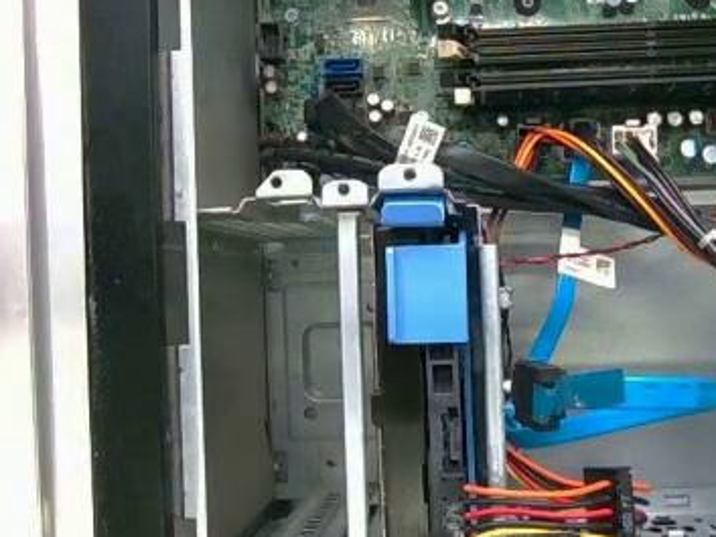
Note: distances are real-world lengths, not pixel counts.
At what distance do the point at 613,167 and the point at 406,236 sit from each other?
117 mm

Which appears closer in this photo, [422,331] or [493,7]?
[422,331]

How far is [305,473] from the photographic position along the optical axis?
1.229ft

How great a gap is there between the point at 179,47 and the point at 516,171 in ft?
0.412

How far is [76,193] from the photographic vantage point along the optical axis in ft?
1.307

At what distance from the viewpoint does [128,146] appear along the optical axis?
0.685 ft

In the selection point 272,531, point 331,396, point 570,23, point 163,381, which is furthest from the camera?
point 331,396

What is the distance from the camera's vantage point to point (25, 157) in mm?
402

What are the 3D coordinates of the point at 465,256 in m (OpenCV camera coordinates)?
(0.029, -0.003, 0.214)

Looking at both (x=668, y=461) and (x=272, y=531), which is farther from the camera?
(x=668, y=461)

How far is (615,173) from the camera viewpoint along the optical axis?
293mm

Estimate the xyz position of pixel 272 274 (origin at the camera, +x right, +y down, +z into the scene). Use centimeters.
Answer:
(-3.8, 0.3, 37.8)

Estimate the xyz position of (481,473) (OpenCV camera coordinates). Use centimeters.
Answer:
(3.5, 5.7, 22.3)

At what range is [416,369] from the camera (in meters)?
0.218

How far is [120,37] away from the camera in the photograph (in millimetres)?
209

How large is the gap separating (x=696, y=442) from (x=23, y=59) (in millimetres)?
364

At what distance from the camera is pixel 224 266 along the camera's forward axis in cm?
31.6

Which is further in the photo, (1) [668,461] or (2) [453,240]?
(1) [668,461]

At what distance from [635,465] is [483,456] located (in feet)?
0.544

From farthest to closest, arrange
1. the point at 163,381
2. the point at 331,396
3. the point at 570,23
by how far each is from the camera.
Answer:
1. the point at 331,396
2. the point at 570,23
3. the point at 163,381

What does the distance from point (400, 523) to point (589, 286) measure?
0.181m

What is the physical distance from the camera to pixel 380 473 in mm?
220

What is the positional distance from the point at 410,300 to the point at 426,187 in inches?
1.20
